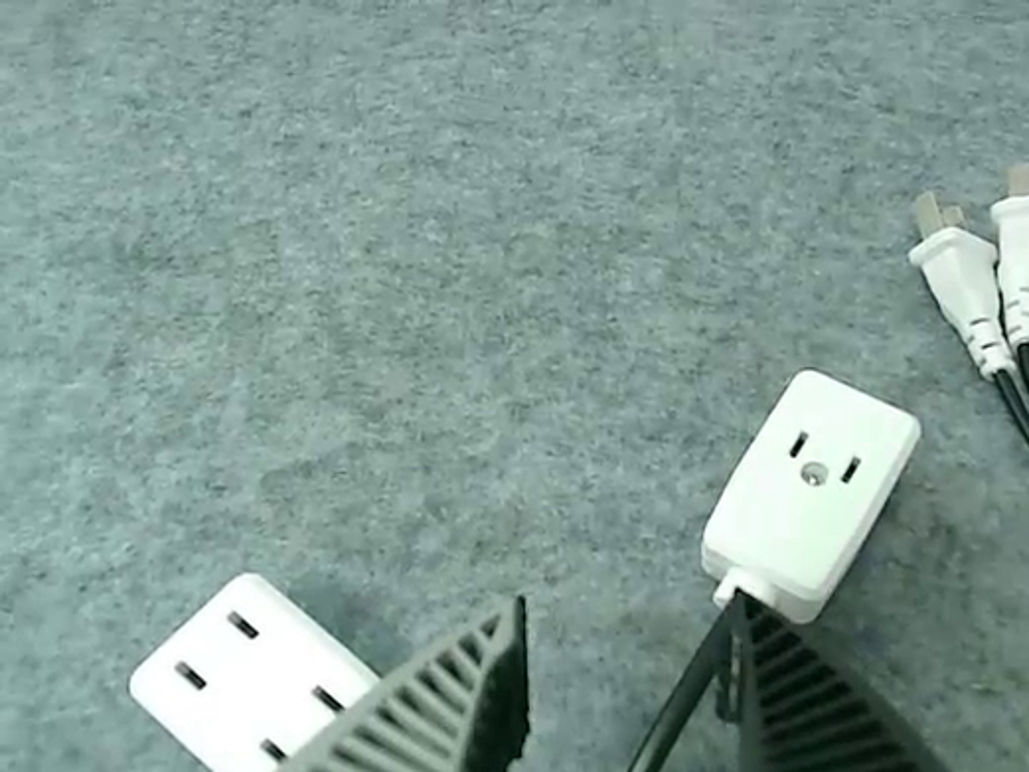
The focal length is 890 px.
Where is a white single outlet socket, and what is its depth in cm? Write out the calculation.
Location: (814, 490)
Opposite edges: (738, 465), (865, 536)
Span in the image = sqrt((865 - 738)^2 + (536 - 465)^2) = 145 px
Physical span: about 2.5 cm
Distance from the camera = focal length * physical span / span in the image = 890 * 2.5 / 145 = 15.3 cm
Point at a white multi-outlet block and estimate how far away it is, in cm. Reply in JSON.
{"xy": [247, 682], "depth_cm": 13.7}
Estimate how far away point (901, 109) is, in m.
0.21
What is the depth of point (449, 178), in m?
0.20
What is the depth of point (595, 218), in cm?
19.6
